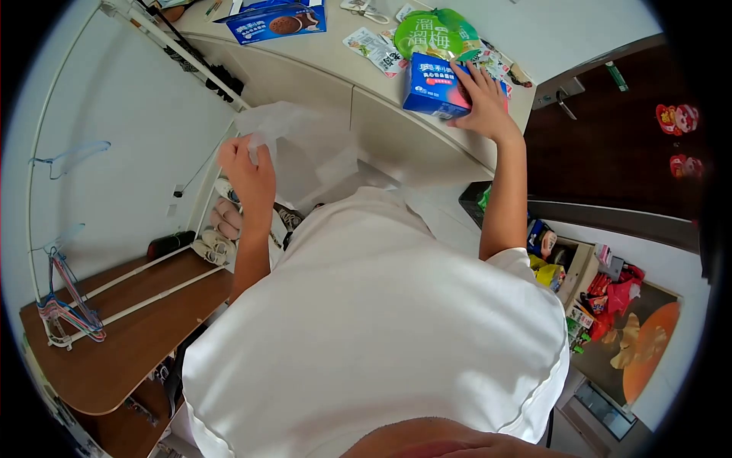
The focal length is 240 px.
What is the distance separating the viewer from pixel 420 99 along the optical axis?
0.391m

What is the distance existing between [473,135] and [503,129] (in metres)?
0.154

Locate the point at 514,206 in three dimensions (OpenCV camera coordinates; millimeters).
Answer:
(270, -30, 339)

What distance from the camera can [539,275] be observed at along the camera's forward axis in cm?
110.8

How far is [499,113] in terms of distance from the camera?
31.3 cm

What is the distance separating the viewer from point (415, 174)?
1.558m

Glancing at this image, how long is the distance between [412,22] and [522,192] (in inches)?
17.44

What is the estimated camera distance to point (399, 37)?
40.4 cm

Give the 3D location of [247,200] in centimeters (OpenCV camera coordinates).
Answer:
(-17.9, -3.9, 35.2)

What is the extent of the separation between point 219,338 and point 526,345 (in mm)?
329

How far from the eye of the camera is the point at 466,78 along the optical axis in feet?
1.105

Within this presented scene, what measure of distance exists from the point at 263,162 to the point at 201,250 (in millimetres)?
1338

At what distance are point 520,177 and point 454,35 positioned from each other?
1.172ft

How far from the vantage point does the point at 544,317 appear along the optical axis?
7.12 inches

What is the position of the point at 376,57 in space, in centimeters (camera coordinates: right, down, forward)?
(4.1, -36.6, 42.0)

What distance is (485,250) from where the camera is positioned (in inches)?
16.22

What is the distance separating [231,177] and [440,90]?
399 millimetres

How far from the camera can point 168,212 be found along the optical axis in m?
1.103
